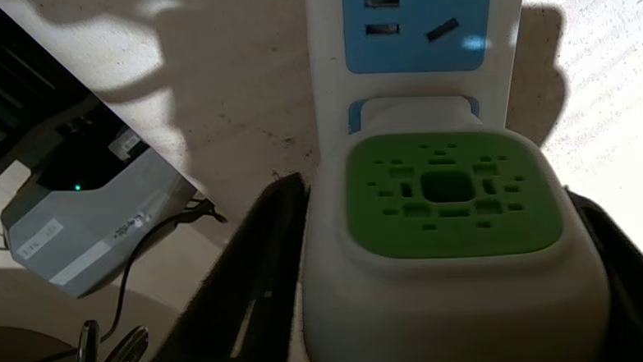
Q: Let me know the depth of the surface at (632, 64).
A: 15.1 cm
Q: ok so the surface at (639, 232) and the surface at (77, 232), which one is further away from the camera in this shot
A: the surface at (77, 232)
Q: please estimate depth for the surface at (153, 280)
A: 134.5 cm
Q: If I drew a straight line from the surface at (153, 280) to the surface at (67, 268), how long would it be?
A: 41.9 cm
